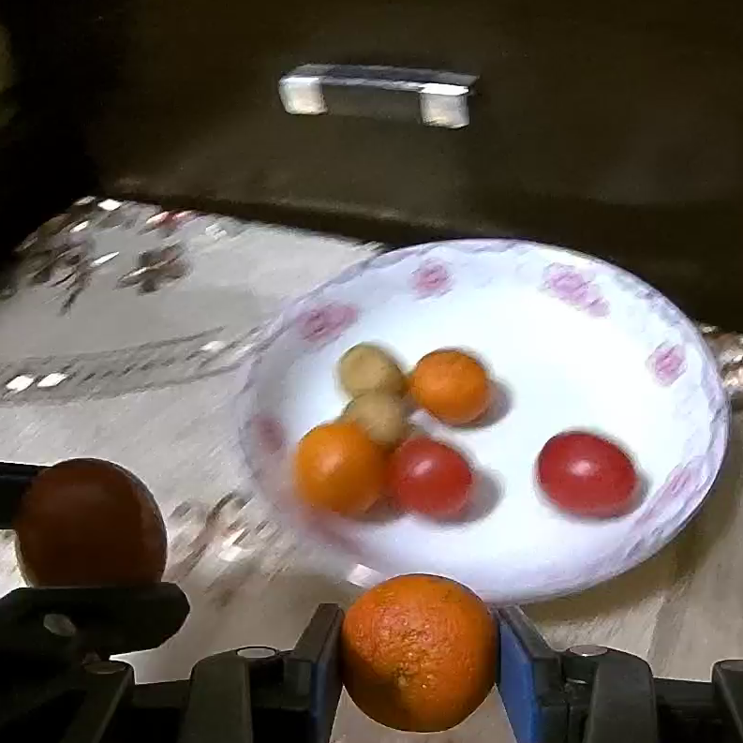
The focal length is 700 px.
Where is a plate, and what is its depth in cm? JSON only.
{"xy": [580, 346], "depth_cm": 28.4}
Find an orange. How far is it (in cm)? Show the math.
Pixel: (418, 646)
Edge pixels: (418, 574), (418, 731)
Size in pixels = 731 − 574 = 157 px
Actual size ≈ 3.0 cm
Distance from the camera = focal length × actual size / size in pixels = 700 × 3.0 / 157 = 13.4 cm
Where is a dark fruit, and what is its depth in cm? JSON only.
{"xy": [90, 523], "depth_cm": 14.9}
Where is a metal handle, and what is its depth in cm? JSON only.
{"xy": [381, 92], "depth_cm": 27.4}
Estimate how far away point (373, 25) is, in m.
0.267
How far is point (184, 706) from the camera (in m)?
0.082
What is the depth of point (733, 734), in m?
0.072
